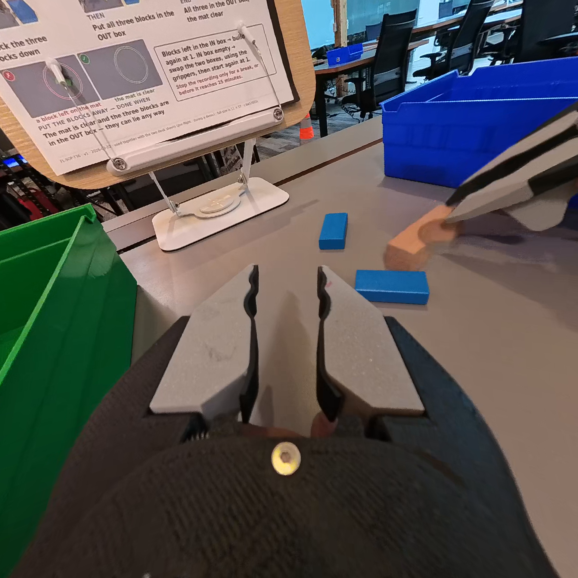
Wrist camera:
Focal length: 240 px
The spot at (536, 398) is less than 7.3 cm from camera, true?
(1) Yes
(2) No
2
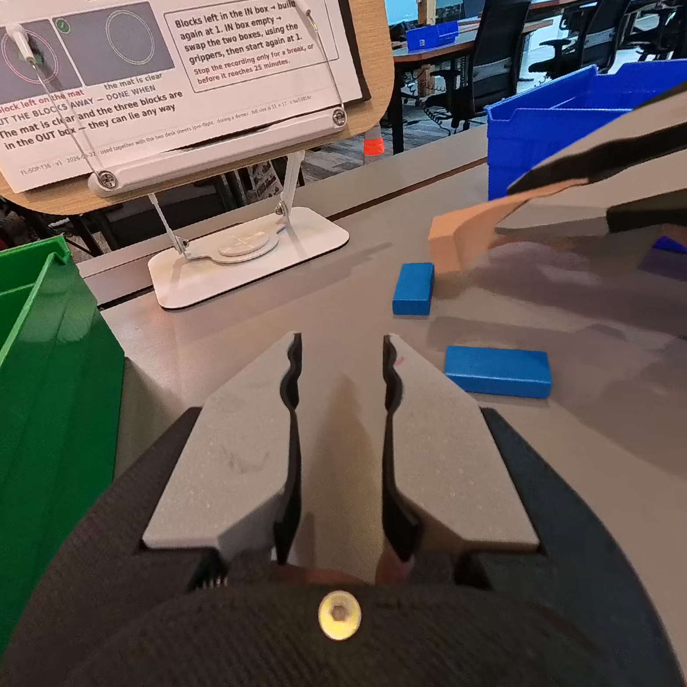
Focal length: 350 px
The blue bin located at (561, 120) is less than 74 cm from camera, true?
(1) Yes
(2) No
1
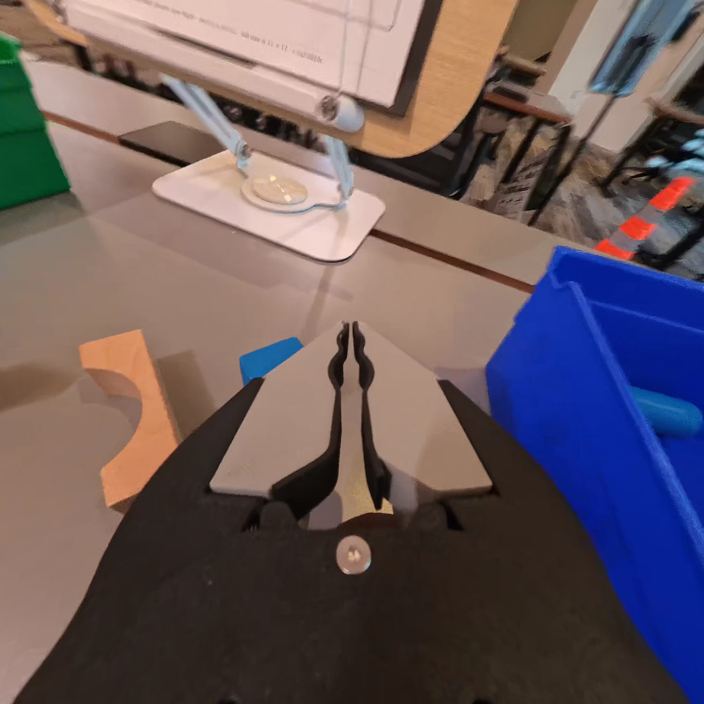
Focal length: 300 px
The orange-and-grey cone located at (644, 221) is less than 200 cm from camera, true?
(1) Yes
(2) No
1
